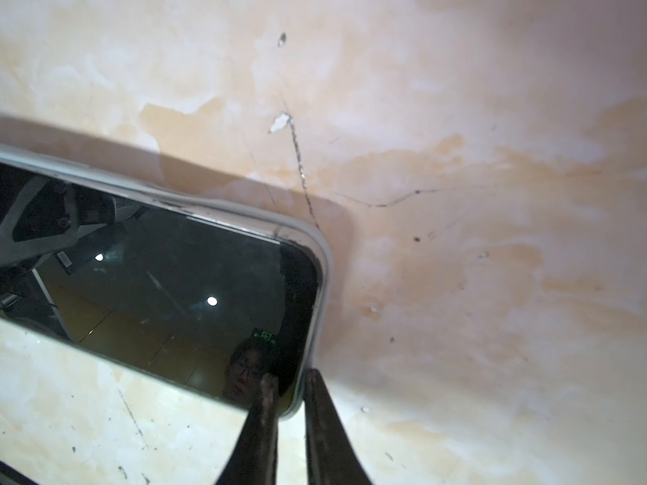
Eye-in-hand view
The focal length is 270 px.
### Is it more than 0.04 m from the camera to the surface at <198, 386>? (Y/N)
Y

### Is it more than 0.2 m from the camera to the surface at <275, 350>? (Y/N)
N

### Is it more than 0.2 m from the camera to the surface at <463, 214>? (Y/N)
N

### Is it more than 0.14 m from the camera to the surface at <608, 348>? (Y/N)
N

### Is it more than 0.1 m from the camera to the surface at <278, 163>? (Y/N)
N

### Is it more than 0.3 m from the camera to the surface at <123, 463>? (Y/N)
N

